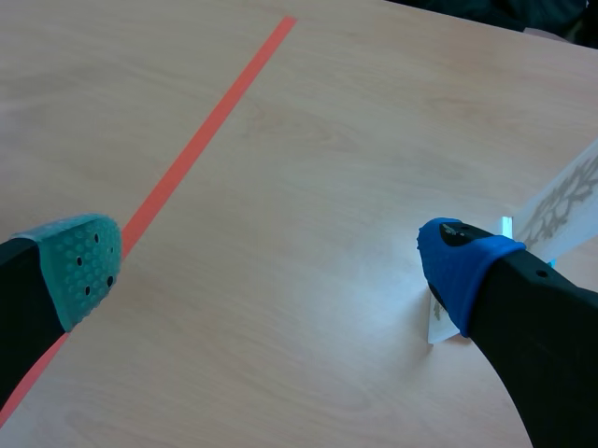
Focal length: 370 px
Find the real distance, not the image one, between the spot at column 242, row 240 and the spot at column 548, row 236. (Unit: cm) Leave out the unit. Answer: 24.8
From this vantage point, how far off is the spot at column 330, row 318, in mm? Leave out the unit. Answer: 312
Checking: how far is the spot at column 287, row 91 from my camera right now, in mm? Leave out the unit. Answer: 448
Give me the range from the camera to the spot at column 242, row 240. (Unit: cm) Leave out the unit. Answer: 34.7
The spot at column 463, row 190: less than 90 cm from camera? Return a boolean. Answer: True
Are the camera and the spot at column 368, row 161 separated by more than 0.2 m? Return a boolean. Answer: True
